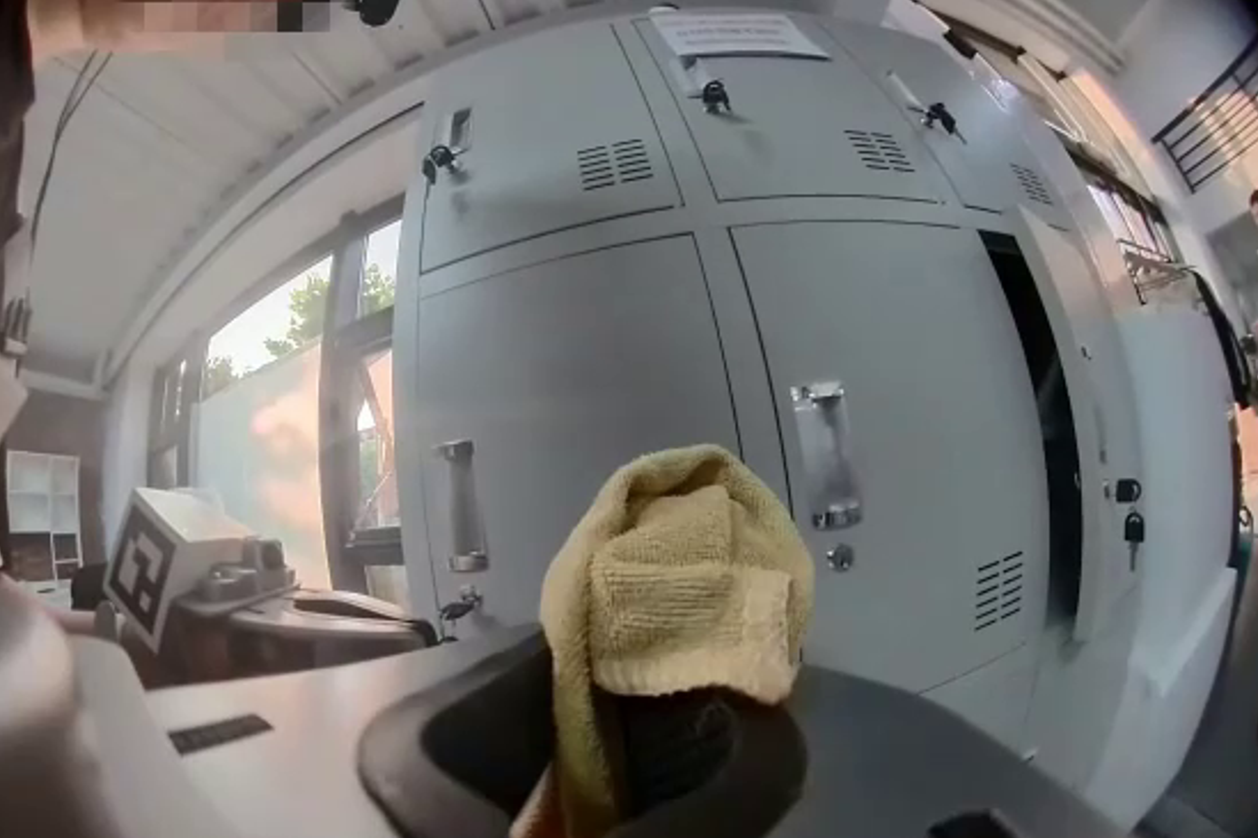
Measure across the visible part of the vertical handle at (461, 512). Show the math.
Physical size: about 10.8 cm
Opposite edges: (453, 443), (469, 570)
Apparent size = sqrt((469 - 453)^2 + (570 - 443)^2) = 128 px
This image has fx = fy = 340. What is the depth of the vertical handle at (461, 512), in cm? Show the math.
Distance from the camera = focal length * physical size / apparent size = 340 * 10.8 / 128 = 28.7 cm
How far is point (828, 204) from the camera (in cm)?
23.5
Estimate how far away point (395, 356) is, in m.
0.301
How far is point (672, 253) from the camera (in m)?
0.259
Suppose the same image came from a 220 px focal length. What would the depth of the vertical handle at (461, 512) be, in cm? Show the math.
Distance from the camera = focal length * physical size / apparent size = 220 * 10.8 / 128 = 18.6 cm
